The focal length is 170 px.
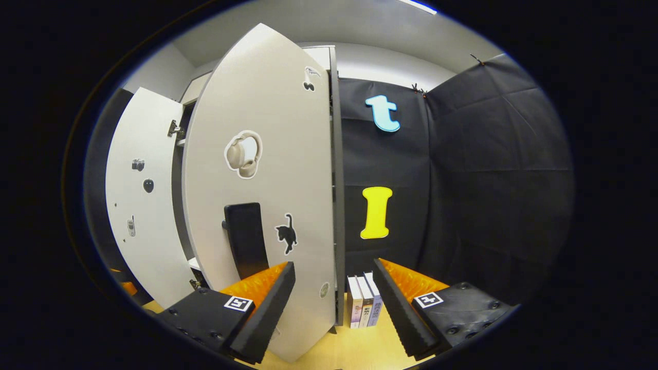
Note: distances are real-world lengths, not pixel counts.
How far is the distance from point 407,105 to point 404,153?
411mm

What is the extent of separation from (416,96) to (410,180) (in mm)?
716

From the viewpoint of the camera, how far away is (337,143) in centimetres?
31.6

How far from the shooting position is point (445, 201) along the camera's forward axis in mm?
763

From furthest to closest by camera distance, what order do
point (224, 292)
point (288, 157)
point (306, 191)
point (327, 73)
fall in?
point (327, 73), point (306, 191), point (288, 157), point (224, 292)

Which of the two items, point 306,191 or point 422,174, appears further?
point 422,174

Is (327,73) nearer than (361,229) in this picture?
Yes

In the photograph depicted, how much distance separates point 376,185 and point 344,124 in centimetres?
41.1

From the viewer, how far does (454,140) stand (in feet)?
2.218

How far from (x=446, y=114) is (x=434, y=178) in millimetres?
467

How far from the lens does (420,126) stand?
2.874 feet

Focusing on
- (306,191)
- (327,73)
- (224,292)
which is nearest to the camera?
(224,292)

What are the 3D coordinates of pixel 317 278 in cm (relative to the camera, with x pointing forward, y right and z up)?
(27.1, -2.4, -19.3)

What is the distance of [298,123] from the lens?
236 millimetres

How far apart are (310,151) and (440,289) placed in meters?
0.262

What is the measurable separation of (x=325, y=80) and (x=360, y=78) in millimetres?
827

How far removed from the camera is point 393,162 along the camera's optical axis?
2.809 ft

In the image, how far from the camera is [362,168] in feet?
2.752

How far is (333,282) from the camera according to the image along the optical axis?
318 millimetres

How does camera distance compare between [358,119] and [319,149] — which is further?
[358,119]

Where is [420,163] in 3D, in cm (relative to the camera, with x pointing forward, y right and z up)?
(87.8, 54.9, 17.5)

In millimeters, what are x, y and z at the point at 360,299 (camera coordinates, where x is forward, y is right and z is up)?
(390, 92, -382)

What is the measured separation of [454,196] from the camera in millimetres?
699
